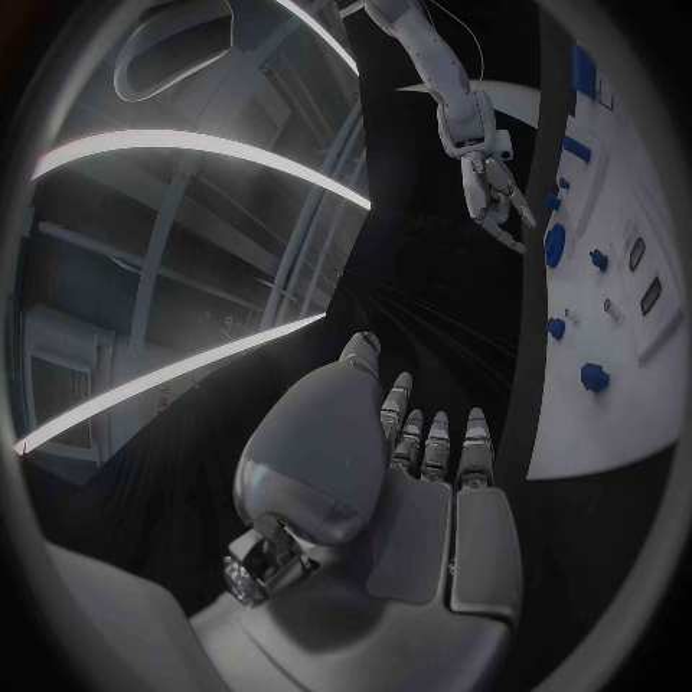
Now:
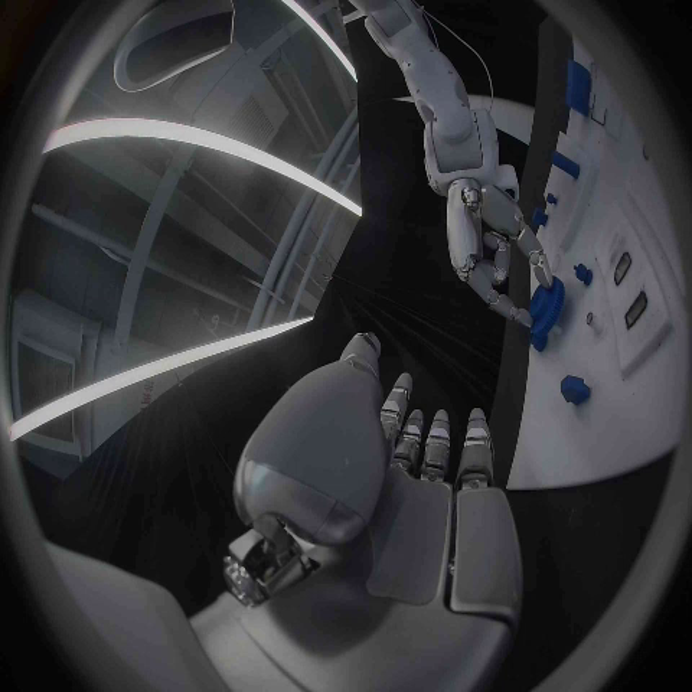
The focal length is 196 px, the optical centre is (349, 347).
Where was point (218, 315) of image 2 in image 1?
[231, 316]
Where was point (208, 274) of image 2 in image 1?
[219, 277]
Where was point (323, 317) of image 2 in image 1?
[336, 313]
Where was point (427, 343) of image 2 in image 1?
[441, 335]
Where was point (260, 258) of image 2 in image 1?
[270, 258]
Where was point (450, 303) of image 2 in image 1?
[463, 293]
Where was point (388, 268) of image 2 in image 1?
[399, 261]
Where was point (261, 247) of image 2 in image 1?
[271, 247]
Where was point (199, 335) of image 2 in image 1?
[213, 337]
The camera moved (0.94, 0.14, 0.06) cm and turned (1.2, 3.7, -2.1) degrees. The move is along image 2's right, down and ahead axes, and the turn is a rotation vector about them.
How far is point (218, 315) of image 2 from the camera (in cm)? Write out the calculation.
Match in image 1: (231, 316)
Lens distortion: too large to triangulate
Estimated depth ≈ 216.3 cm
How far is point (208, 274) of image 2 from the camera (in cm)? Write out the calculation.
Match in image 1: (219, 277)
Lens distortion: too large to triangulate
Estimated depth ≈ 193.1 cm
